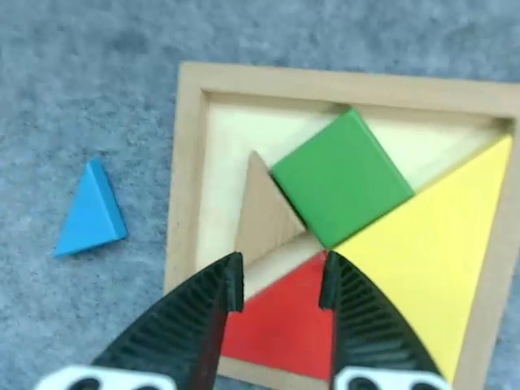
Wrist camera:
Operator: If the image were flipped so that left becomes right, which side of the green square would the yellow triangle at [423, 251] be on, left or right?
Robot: left
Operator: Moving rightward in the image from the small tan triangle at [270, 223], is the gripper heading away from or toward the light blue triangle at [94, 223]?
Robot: away from
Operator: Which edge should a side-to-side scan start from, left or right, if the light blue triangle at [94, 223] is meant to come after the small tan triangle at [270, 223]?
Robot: right
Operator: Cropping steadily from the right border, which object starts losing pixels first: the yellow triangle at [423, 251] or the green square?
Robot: the yellow triangle
